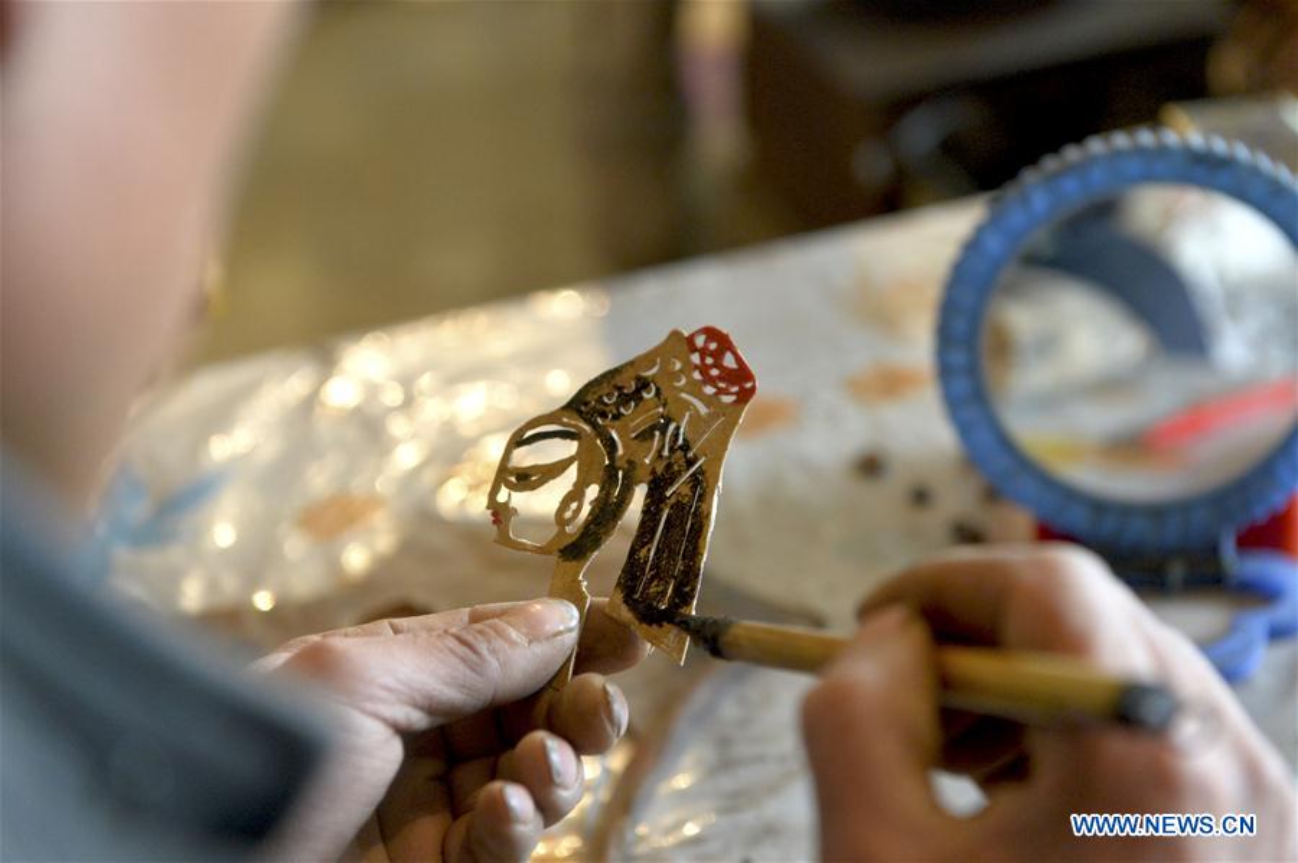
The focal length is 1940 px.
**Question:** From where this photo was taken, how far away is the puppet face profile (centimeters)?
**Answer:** 44.8

